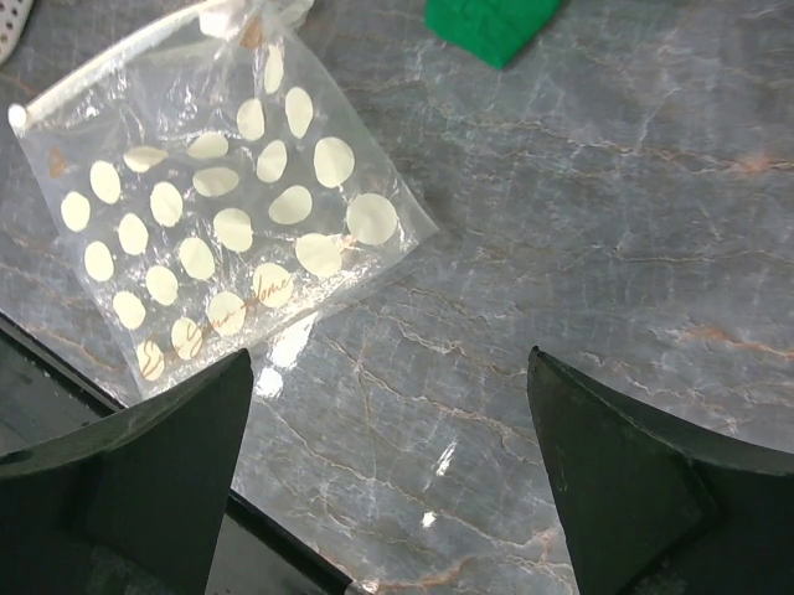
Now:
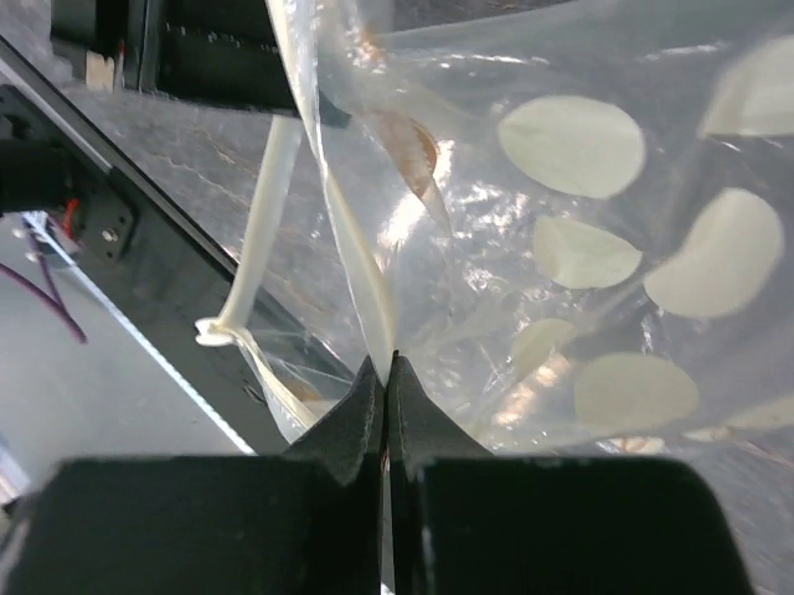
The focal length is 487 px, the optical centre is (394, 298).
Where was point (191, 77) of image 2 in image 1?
moved
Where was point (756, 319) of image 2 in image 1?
[433, 305]
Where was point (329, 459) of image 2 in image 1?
on the gripper
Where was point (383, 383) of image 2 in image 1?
on the gripper
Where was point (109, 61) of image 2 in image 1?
moved
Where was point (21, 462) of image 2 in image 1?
out of view
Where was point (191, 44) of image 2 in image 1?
moved
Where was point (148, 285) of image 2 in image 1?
out of view
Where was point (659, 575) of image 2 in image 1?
on the gripper
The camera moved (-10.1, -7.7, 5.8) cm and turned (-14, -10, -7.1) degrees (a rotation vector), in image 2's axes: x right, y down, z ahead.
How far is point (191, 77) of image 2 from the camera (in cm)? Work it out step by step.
Match in image 1: it moved, so can't triangulate
Depth by eye ≈ 16.9 cm
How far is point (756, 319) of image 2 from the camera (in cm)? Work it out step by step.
Match in image 1: (433, 305)
Lens distortion: small
Corrected for the turn = (433, 305) rotated by (14, 10, 7.1) degrees = (529, 193)
Disparity in x = 529 − 756 = -227 px
Pixels from centre = 529 − 394 = 135 px
Depth = (focal length × move right − pixels from centre × move ahead) / disparity = (487 × (-10.1) − 135 × 5.8) / (-227) = (-4918.7 − 783) / (-227) = -5701.7 / (-227) = 25.1 cm
